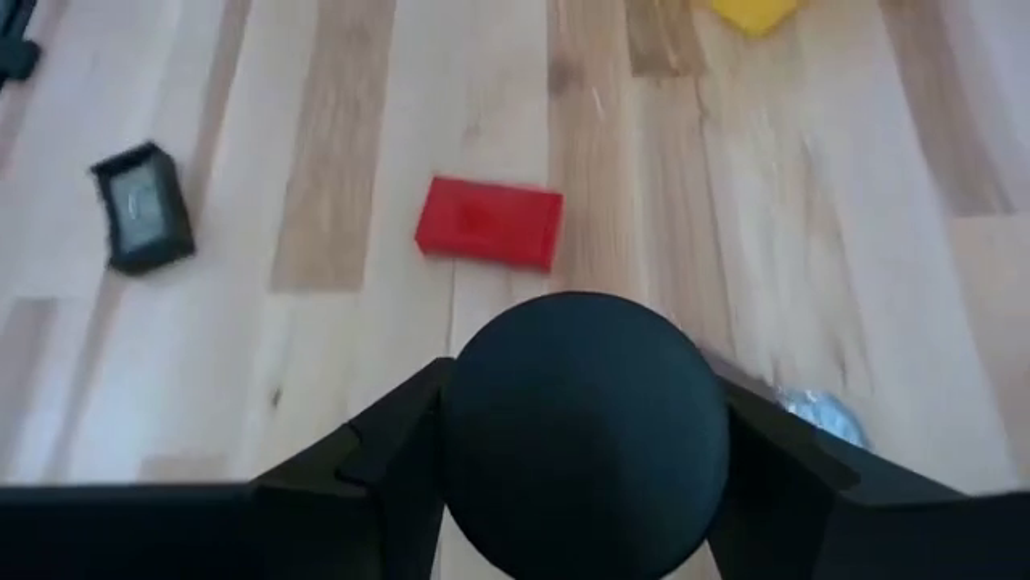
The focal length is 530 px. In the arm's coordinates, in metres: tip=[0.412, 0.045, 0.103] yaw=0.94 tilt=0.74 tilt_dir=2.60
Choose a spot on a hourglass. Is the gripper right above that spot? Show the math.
Hourglass: at (583, 410)
Where the gripper would land: (566, 380)
Offset right in the picture ~ 0.001 m
Offset up in the picture ~ -0.010 m
Picture right, in the arm's axes = (cos(yaw), sin(yaw)) = (cos(0.94), sin(0.94)) = (0.590, 0.808)
Picture up, in the arm's axes = (-sin(yaw), cos(yaw)) = (-0.808, 0.590)
Move = offset right * picture right + offset up * picture up = 0.001 * (0.590, 0.808) + (-0.010) * (-0.808, 0.590) = (0.009, -0.005) m
New position = tip + move = (0.412, 0.045) + (0.009, -0.005) = (0.421, 0.040) m
Length of the move = sqrt(0.009**2 + (-0.005)**2) = 0.010 m
Lined up (within 0.02 m)? 0.010 < 0.02, so yes
